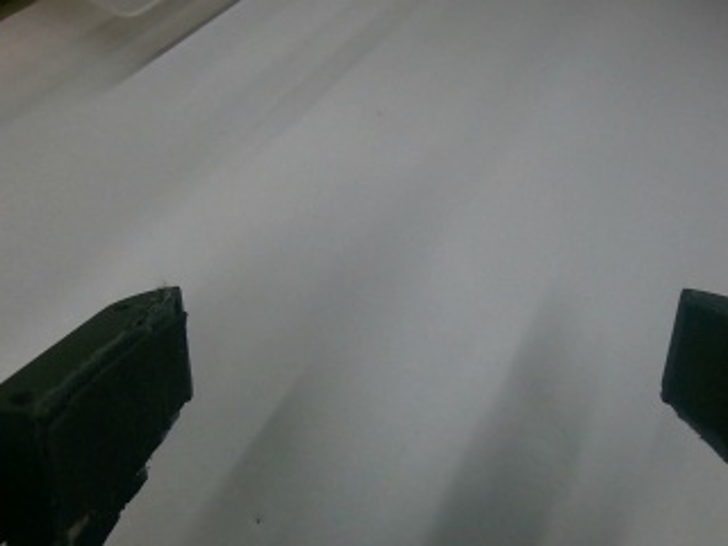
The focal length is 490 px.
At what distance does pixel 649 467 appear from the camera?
11.7 cm

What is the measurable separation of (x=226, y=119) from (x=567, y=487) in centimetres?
15.5

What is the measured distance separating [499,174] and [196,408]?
11.7 centimetres

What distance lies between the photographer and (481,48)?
7.84 inches

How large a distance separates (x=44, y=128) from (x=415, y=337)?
14.5cm

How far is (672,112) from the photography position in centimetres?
18.3

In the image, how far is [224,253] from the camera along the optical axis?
146 millimetres

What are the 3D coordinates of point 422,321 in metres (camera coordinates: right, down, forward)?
(0.016, 0.014, 0.136)

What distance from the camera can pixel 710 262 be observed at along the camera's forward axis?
0.487 ft

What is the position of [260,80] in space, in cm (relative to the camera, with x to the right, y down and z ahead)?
(-3.9, -7.2, 18.6)

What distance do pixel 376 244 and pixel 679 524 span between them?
0.338 feet

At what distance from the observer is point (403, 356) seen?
131mm

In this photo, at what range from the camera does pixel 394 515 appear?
111mm

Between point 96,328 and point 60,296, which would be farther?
point 60,296

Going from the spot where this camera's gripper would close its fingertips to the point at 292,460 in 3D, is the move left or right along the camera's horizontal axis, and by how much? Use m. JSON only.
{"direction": "left", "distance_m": 0.031}

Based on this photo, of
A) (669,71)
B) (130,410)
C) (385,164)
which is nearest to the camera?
(130,410)

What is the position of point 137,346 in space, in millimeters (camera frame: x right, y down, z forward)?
(-33, 11, 72)

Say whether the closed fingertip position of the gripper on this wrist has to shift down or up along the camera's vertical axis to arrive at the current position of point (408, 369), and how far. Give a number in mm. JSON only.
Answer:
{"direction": "down", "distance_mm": 19}

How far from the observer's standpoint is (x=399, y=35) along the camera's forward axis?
0.202m

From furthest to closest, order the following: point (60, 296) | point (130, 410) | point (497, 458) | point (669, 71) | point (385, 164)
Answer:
1. point (669, 71)
2. point (385, 164)
3. point (60, 296)
4. point (497, 458)
5. point (130, 410)

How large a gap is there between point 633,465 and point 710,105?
0.490 ft

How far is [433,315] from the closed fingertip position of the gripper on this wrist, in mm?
26

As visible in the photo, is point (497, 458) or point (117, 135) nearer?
point (497, 458)

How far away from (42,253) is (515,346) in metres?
0.137

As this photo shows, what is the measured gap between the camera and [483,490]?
11.3cm

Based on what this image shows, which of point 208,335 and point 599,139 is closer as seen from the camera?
point 208,335

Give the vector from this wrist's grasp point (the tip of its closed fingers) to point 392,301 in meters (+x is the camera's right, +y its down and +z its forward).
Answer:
(-0.006, 0.002, 0.027)
